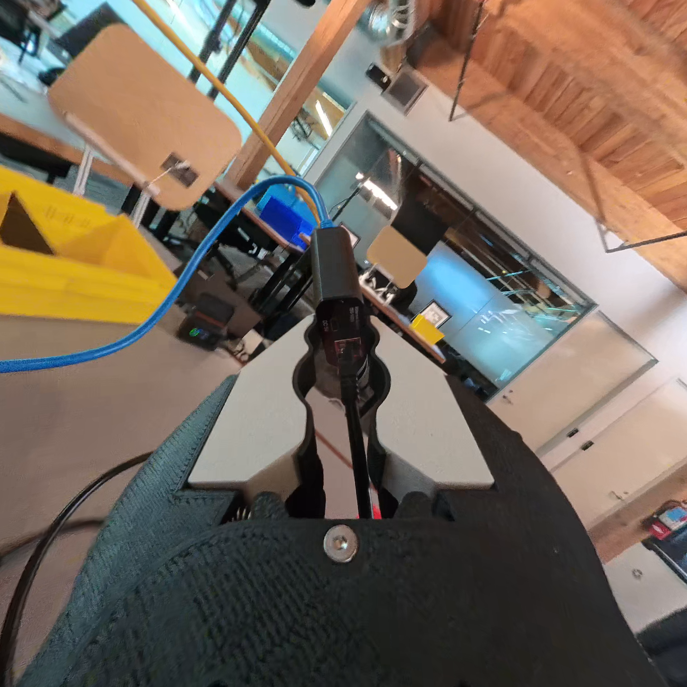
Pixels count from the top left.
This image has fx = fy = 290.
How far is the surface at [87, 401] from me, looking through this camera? The surface at [87, 401] has a depth from the camera of 13.7 inches.
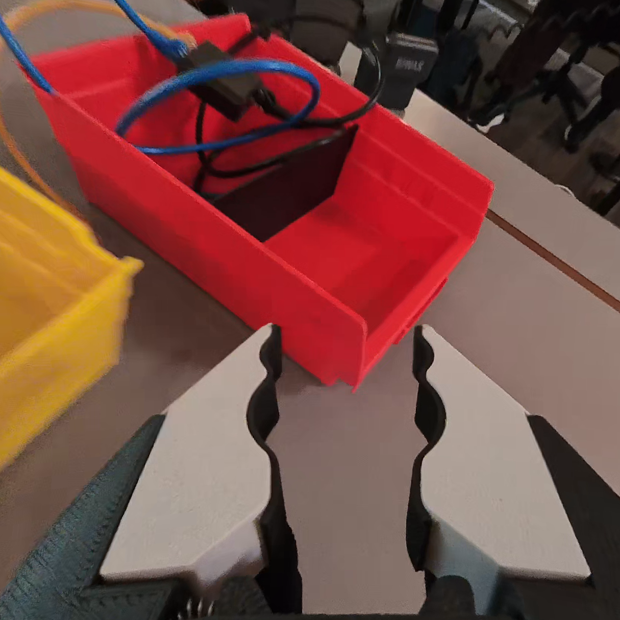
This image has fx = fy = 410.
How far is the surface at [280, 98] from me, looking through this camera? The surface at [280, 98] has a depth from the camera of 16.9 inches.
